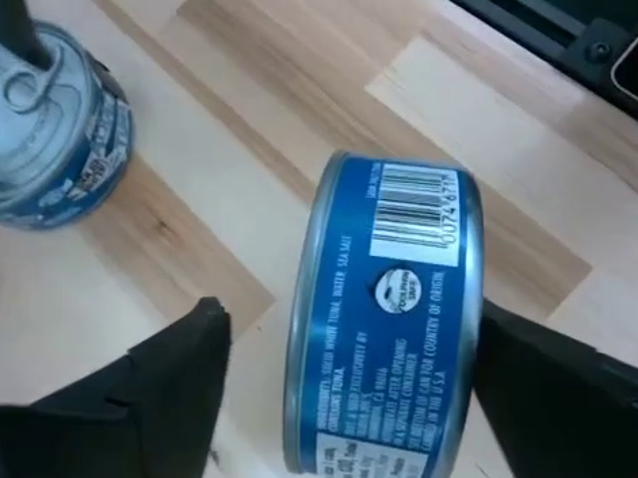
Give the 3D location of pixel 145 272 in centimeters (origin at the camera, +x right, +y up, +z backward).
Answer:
(-7.2, -1.4, -17.9)

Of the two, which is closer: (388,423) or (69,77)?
(388,423)

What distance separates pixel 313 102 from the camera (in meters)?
0.187

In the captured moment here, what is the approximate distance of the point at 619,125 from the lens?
0.545 feet

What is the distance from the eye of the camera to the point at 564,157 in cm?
16.6

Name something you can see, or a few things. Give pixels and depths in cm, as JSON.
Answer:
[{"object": "blue tin", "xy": [388, 314], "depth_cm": 8.0}]

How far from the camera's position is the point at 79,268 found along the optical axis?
0.184m

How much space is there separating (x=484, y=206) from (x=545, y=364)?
0.100 meters

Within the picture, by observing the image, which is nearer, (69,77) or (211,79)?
(69,77)

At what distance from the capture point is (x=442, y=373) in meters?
0.079

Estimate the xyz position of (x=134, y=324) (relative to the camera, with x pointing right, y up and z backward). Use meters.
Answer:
(-0.075, -0.035, -0.175)

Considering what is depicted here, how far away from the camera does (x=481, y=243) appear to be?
86mm

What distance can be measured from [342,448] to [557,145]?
0.461 ft

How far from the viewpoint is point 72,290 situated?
0.598ft

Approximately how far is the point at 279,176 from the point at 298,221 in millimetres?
21

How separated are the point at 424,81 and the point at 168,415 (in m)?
0.161

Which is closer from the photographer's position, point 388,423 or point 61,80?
point 388,423

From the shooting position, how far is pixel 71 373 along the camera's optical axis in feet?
0.569
